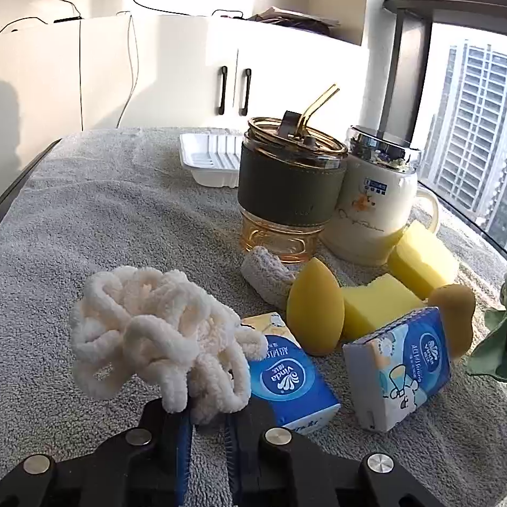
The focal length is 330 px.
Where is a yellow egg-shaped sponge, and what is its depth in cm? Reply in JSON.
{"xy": [316, 313], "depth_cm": 19.6}
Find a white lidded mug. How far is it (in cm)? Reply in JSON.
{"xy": [375, 203], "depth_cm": 25.3}
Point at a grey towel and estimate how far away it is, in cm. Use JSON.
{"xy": [59, 246], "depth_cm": 28.6}
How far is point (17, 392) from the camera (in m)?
0.17
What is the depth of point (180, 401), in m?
0.08
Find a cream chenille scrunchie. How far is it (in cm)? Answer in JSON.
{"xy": [150, 337], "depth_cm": 8.5}
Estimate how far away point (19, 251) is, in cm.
27.3
